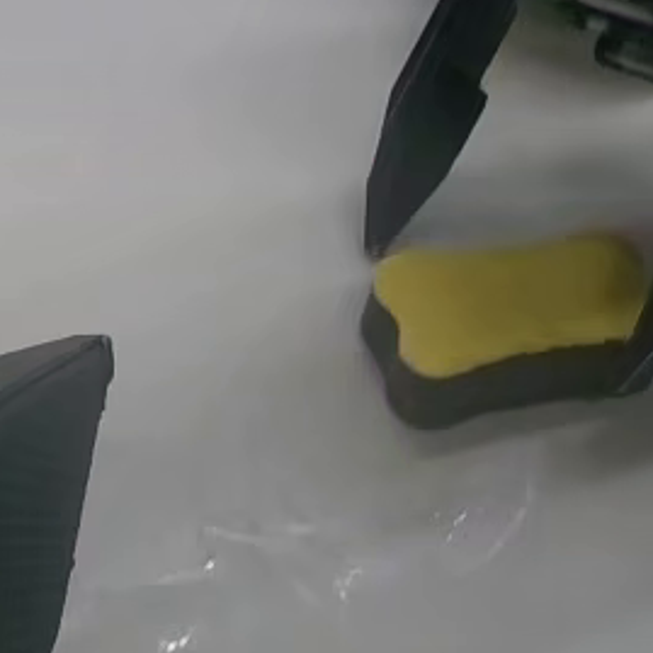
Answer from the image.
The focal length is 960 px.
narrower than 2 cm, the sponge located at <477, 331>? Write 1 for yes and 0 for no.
0
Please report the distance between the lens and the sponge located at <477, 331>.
about 203 mm
